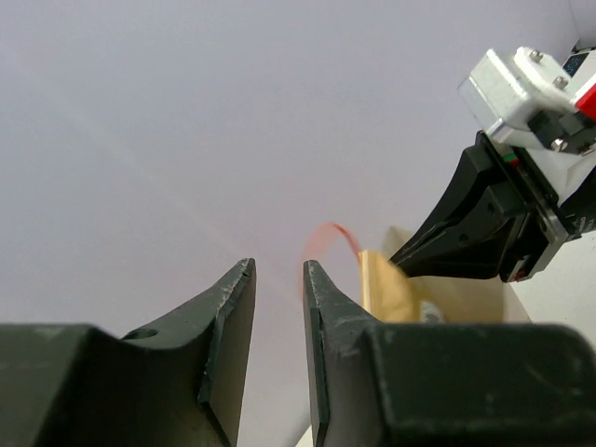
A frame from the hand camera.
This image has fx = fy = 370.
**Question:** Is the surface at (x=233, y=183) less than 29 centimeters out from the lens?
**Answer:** No

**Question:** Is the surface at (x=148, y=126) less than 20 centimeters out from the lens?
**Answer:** No

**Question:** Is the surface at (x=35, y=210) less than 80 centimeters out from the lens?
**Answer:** Yes

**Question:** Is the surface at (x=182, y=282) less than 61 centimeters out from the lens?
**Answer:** Yes

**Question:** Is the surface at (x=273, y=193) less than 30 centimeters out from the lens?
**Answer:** No

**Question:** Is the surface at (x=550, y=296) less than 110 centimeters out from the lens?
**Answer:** Yes

